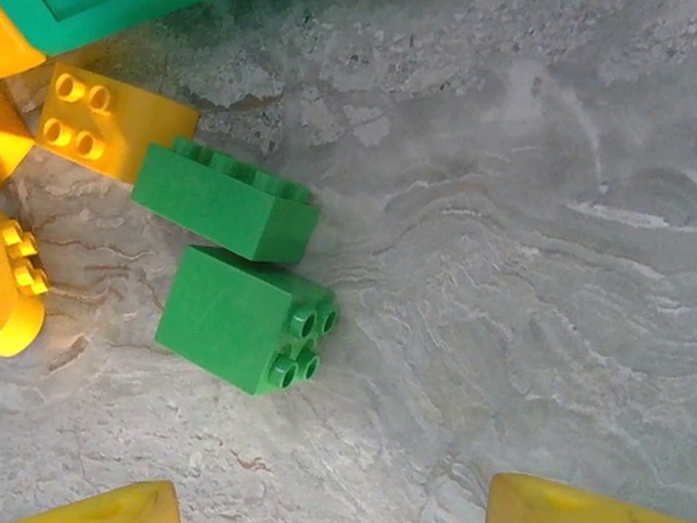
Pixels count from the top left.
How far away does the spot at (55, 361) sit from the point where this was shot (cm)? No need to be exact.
23 centimeters
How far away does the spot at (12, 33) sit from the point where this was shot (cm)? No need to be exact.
19 centimeters
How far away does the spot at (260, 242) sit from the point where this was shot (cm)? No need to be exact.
16 centimeters
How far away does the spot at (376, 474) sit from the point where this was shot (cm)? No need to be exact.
18 centimeters
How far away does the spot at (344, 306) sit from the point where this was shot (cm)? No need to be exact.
19 centimeters
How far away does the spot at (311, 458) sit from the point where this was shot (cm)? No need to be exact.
19 centimeters
